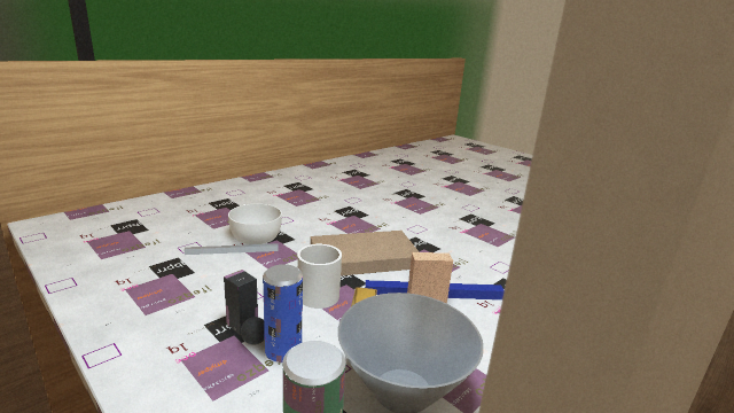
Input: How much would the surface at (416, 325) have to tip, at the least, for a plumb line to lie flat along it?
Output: 29 deg
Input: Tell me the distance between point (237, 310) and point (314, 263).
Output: 175 mm
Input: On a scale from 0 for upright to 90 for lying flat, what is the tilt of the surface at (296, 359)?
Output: 90 deg
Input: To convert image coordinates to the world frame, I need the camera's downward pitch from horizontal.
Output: 22 deg
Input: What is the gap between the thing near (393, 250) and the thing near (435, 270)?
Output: 99 mm
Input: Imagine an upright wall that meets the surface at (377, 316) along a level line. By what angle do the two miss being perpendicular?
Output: 62 deg
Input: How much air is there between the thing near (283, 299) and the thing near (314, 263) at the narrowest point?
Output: 88 mm
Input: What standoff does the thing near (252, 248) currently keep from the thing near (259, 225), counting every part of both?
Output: 16 mm
